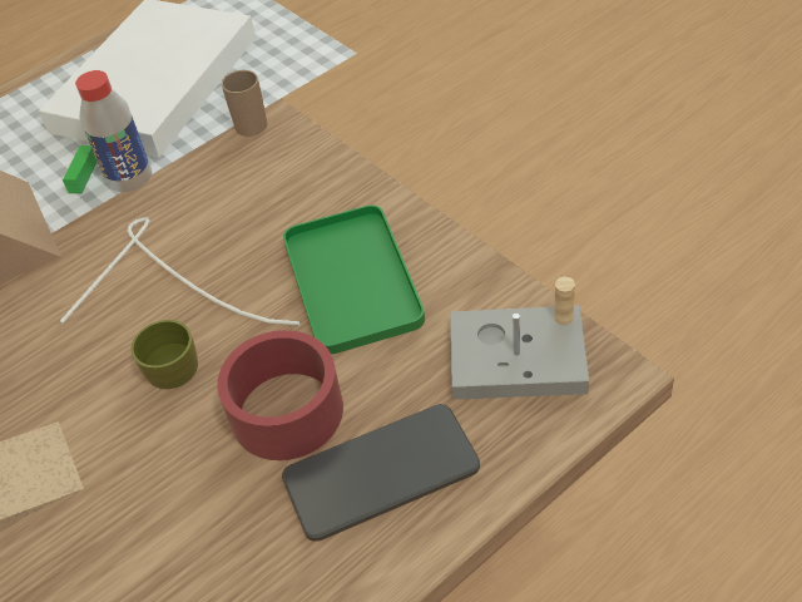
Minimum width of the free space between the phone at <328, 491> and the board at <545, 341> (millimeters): 11 mm
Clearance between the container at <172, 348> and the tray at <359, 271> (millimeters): 98 mm
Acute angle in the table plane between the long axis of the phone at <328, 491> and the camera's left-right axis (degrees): 23 deg
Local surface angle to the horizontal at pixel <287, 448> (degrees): 90 deg
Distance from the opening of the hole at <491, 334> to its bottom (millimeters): 5 mm
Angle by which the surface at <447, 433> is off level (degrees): 0 deg
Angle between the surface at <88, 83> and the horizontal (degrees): 1 deg
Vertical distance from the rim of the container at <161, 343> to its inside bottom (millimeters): 27 mm
